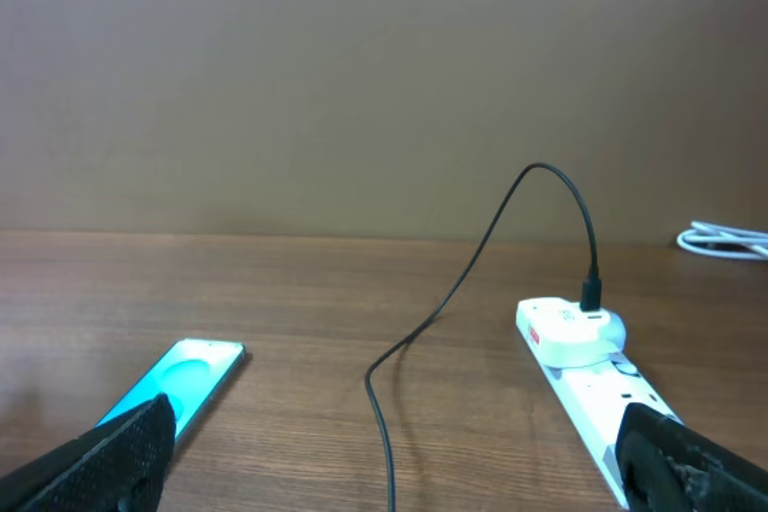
**How far ahead of the fingertips, along the approach axis, is the phone? In centimetres, please. A rough figure will do.**
25 cm.

**Exercise: find the lateral displacement from the fingertips to the phone. In centimetres, please. A rough figure will do.**
17 cm to the left.

